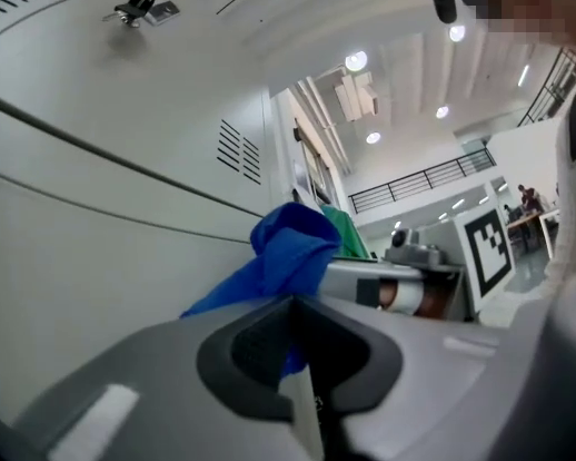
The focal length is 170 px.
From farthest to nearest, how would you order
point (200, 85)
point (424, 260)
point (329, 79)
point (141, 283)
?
point (329, 79) > point (200, 85) > point (424, 260) > point (141, 283)

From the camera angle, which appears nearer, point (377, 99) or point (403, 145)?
point (377, 99)

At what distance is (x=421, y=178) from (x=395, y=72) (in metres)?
3.549

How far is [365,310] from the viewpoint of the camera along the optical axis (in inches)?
3.18

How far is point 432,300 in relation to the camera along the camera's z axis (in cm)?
9.0

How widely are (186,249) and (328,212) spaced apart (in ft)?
3.146

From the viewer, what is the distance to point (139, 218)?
7.6cm

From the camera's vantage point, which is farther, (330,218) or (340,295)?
(330,218)

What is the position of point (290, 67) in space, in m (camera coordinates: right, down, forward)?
(0.020, -1.173, 0.887)

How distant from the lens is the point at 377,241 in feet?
20.374

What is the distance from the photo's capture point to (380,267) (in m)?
0.103

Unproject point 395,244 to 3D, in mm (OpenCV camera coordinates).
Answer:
(105, 16, 149)

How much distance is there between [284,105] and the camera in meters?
2.078

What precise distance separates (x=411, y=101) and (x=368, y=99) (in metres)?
1.772

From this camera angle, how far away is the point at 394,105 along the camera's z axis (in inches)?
146.05

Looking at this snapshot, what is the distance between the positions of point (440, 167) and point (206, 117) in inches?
277.41

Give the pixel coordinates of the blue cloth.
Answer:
(285, 260)

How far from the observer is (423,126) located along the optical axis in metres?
4.253
